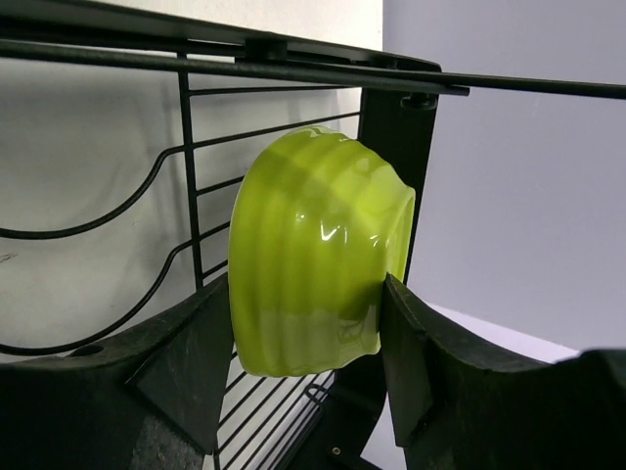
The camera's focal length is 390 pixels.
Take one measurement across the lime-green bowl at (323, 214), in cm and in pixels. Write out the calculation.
Real size ≈ 9.4 cm
Edges: (303, 374), (332, 131)
Size in pixels = √((332 − 303)² + (374 − 131)²) = 245 px
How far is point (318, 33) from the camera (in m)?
0.228
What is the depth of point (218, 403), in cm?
12.0
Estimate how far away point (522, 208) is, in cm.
35.5
